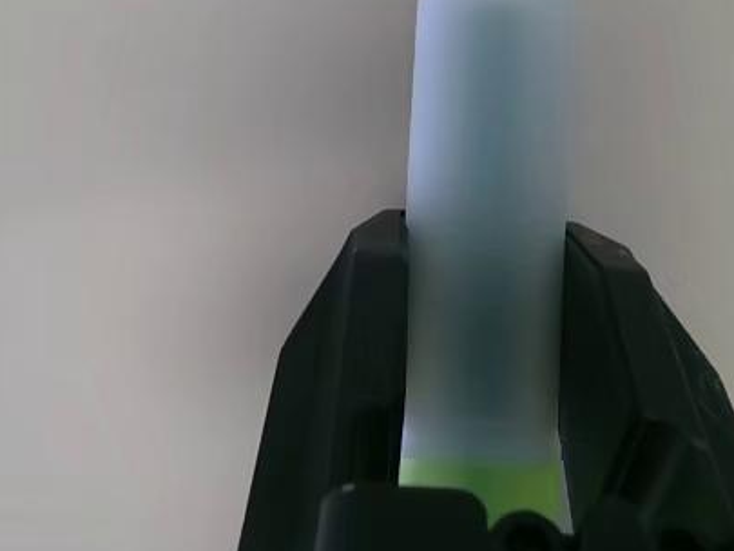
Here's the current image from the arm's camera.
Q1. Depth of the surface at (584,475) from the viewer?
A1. 3.8 inches.

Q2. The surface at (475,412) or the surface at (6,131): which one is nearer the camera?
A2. The surface at (475,412).

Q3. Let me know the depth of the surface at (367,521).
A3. 2.5 inches.

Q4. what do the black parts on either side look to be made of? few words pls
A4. Hard black plastic, by the look

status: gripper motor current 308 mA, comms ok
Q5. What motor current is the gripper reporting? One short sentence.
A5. The gripper motor current is 308 mA.

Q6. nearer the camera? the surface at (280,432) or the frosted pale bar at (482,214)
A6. The surface at (280,432).

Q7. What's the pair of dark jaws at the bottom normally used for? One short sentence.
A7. They're used to grip and hold objects.

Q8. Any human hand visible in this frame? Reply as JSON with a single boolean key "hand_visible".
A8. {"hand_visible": false}

